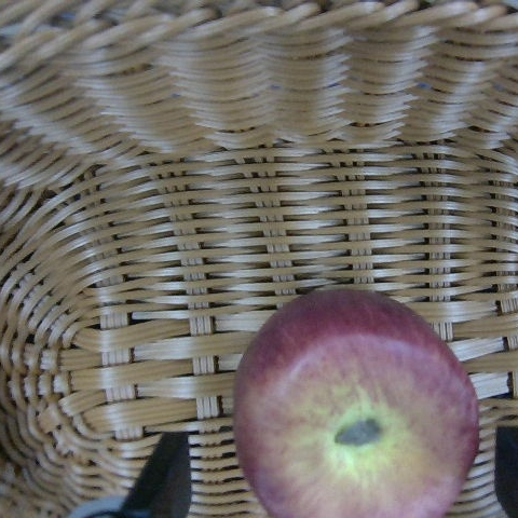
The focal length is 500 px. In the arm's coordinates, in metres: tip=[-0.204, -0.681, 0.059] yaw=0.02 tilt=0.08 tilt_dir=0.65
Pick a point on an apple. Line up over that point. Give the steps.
Apple: pixel (356, 425)
Going straight down, the gripper lands at: (339, 439)
Gap right in the image ≈ 0.000 m
Gap up in the image ≈ 0.016 m
Image right, in the arm's axes = (cos(yaw), sin(yaw)) = (cos(0.02), sin(0.02)) = (1.000, 0.020)
Image up, in the arm's axes = (-sin(yaw), cos(yaw)) = (-0.020, 1.000)
Move = gap right · image right + gap up · image up = 0.000 · (1.000, 0.020) + 0.016 · (-0.020, 1.000) = (0.000, 0.016) m
Goal = tip + move = (-0.204, -0.681) + (0.000, 0.016) = (-0.204, -0.665) m
Distance to move = √(0.000² + 0.016²) = 0.016 m
Lined up before moving (within 0.02 m)? 0.016 < 0.02, so yes
